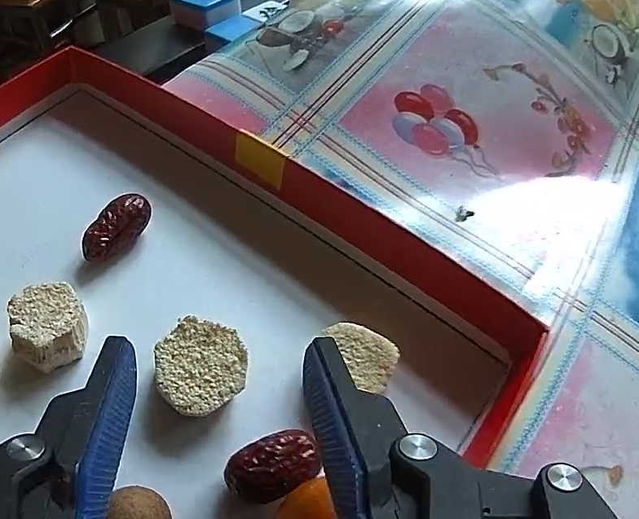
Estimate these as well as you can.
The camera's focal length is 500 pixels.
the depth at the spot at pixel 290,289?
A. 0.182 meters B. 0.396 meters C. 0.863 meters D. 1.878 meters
A
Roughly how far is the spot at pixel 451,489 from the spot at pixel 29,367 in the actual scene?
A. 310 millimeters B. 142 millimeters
B
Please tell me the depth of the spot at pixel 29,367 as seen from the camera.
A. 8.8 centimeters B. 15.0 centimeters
B
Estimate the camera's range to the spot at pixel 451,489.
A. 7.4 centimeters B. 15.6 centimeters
A
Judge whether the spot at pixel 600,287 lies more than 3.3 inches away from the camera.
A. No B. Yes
B
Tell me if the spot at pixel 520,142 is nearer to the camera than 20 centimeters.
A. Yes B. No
B
